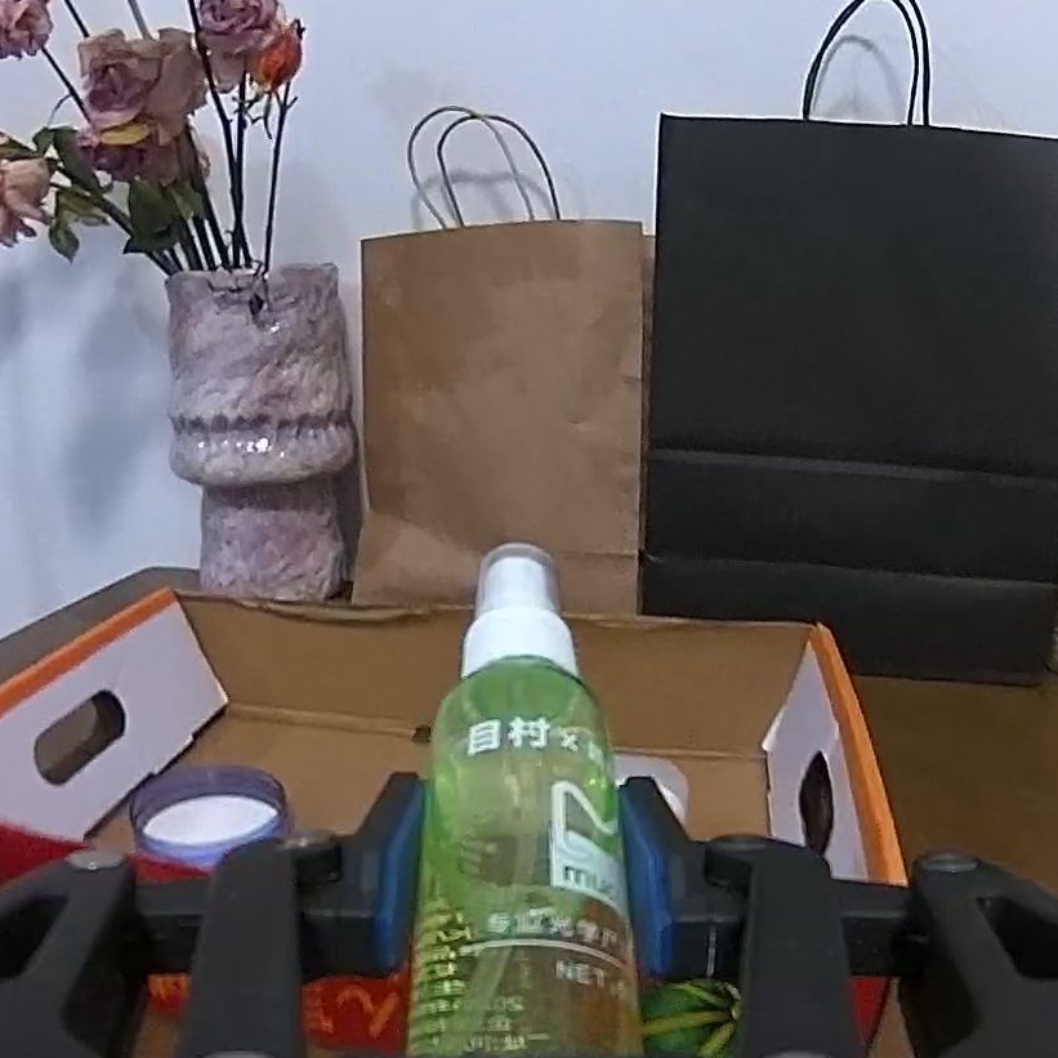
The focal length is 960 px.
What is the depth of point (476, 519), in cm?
66.2
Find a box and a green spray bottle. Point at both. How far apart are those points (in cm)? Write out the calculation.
Box: at (322, 696), depth ≈ 49.7 cm
Green spray bottle: at (522, 940), depth ≈ 11.0 cm
Gap across the image ≈ 10.9 cm
Depth gap = 49.7 − 11.0 = 38.7 cm
Distance = √(gap across the image² + depth gap²) = √(10.9² + 38.7²) = 40.2 cm
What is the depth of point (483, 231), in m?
0.626
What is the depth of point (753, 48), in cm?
58.9
